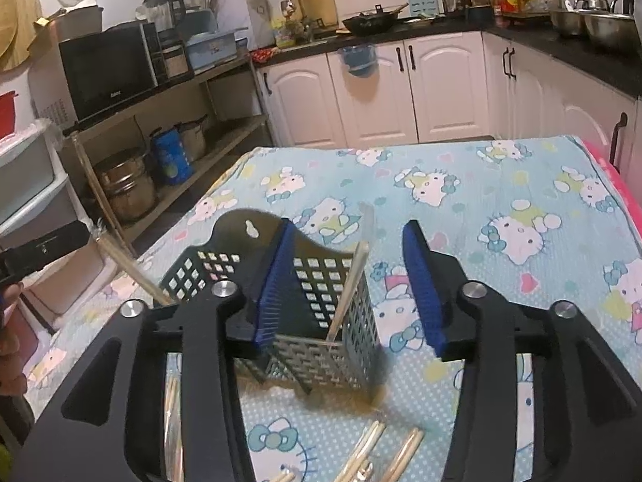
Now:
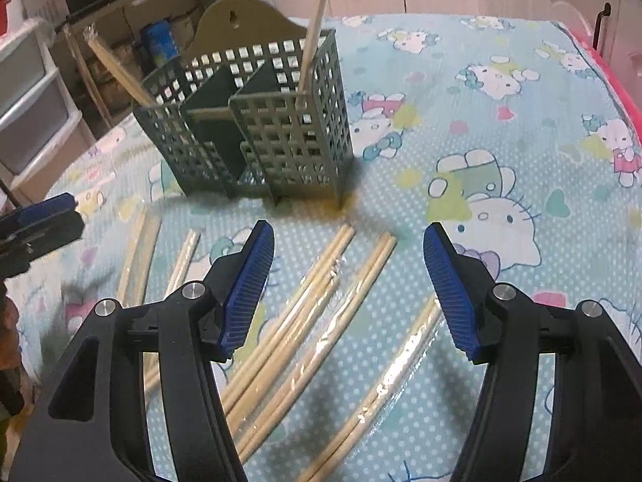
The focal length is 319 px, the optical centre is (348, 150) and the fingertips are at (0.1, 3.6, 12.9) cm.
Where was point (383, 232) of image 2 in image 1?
[412, 427]
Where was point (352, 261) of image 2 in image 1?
[383, 452]
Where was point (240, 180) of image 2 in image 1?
[270, 374]
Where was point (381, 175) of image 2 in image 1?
[408, 368]
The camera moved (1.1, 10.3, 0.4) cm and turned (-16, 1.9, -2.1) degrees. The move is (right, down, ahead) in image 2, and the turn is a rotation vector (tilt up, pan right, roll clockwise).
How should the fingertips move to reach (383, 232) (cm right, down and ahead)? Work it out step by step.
Match in image 1: (412, 427)
Lens distortion: too large to triangulate
Depth: about 22.8 cm
Right of the camera: about 2.6 cm
Down from the camera: about 6.0 cm
From the fingertips = (right, down, depth) - fingertips = (2.6, 6.0, 22.8) - (0.1, 3.6, 12.9) = (2.5, 2.4, 9.9) cm
Between the fingers? no
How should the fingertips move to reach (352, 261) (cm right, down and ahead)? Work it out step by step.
Match in image 1: (383, 452)
Lens distortion: too large to triangulate
Depth: about 21.3 cm
Right of the camera: about 0.2 cm
Down from the camera: about 7.7 cm
From the fingertips = (right, down, depth) - fingertips = (0.2, 7.7, 21.3) - (0.1, 3.6, 12.9) = (0.1, 4.1, 8.4) cm
Between the fingers? no
